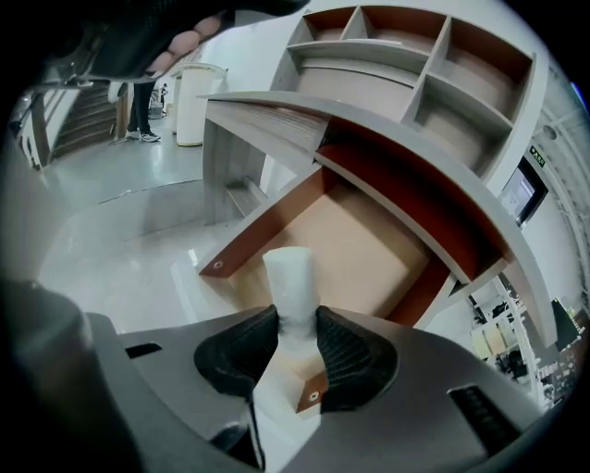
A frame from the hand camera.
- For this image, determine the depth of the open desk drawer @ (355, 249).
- Approx. 16.5 cm
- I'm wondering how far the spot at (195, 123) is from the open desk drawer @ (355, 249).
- Approx. 150.0 cm
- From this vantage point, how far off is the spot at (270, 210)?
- Approx. 14.8 cm
